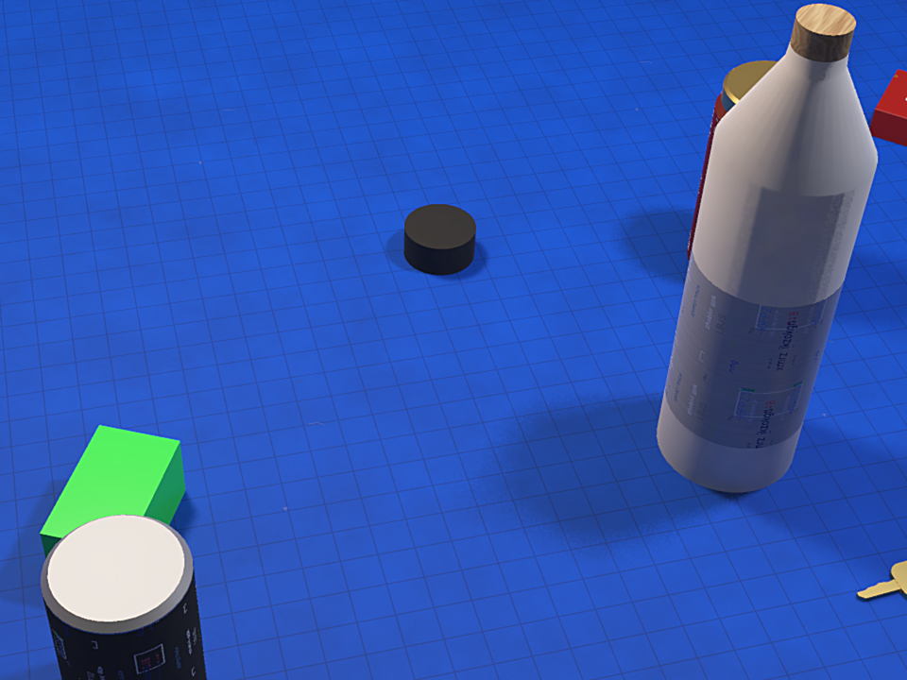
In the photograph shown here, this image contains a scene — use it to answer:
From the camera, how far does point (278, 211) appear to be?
113.4 cm

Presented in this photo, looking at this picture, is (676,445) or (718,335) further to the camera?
(676,445)

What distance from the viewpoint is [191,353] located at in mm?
1018

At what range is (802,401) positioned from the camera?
35.90 inches

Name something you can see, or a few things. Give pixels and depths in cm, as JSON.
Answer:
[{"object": "can", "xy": [124, 603], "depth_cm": 73.2}]

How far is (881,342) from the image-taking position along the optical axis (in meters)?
1.056

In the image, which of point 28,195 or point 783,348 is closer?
point 783,348

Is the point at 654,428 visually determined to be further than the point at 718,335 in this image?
Yes

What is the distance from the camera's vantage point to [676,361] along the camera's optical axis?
0.920 metres

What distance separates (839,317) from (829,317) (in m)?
0.211

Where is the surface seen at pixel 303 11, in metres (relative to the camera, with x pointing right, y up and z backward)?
(-0.132, 0.290, -1.342)

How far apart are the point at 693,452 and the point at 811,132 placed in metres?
0.239

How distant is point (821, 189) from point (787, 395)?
15.3 cm

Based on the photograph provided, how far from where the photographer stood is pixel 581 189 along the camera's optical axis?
3.837 feet

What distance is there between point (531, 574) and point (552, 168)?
15.81 inches

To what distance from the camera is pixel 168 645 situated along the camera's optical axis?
74.9 cm

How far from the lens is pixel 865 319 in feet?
3.519

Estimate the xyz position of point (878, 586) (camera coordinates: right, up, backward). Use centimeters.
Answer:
(25.0, -14.5, -89.4)
